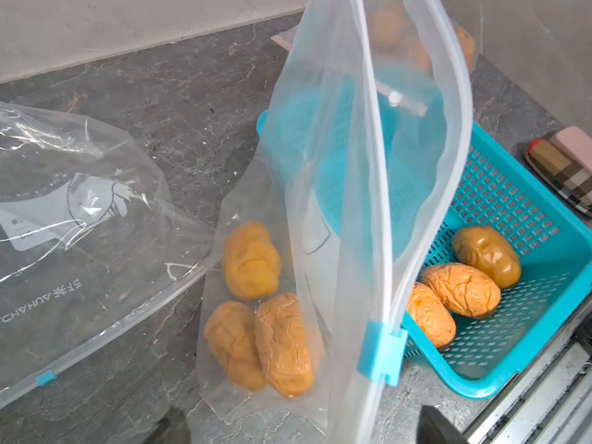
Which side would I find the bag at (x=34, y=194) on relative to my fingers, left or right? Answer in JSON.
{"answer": "left"}
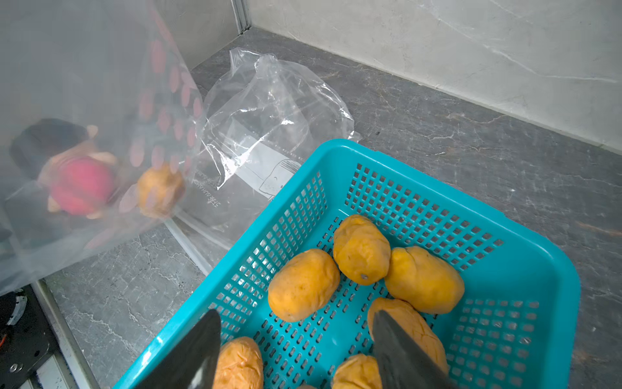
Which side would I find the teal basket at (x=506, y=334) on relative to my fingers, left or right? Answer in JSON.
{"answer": "right"}
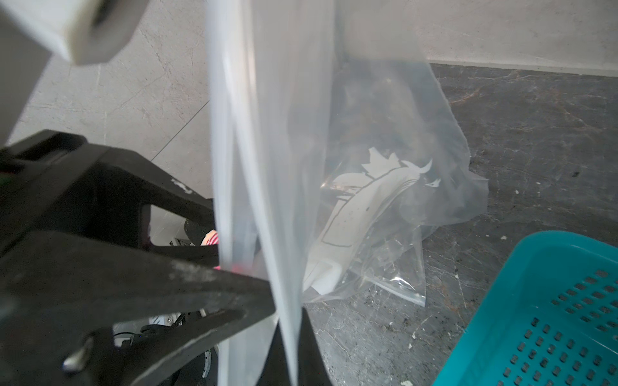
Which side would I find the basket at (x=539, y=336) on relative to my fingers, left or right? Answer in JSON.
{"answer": "right"}
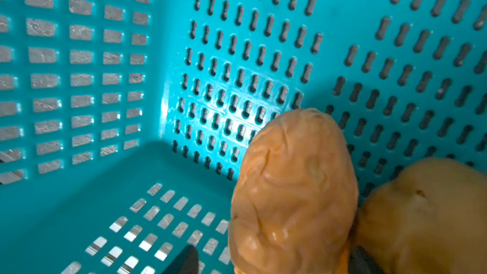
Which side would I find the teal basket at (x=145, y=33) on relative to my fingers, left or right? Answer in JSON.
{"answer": "left"}
